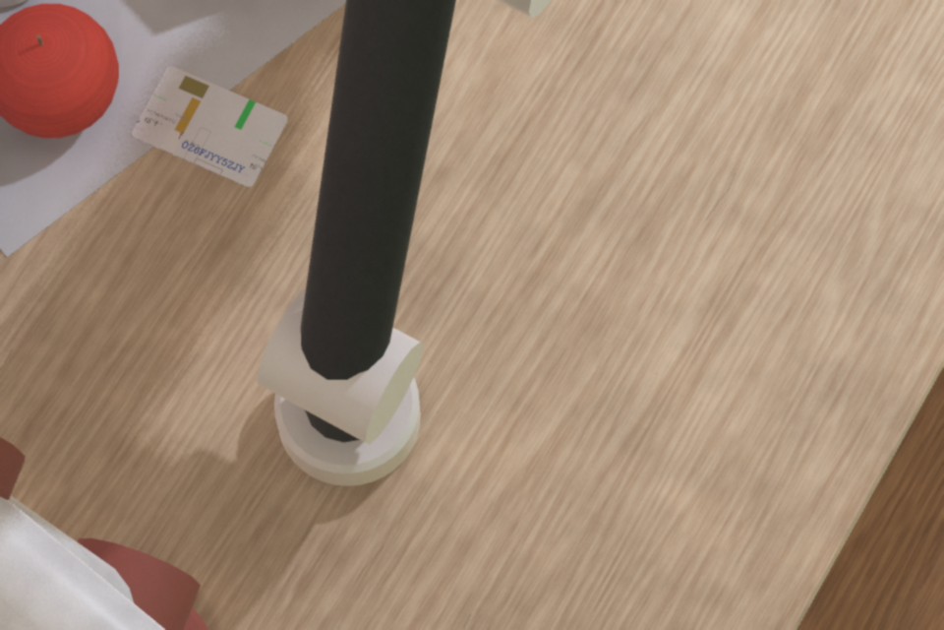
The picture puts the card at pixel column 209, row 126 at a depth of 1.68 m.
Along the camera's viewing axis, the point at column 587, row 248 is 1.65 m out.
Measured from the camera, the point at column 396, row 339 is 1.49 m away.
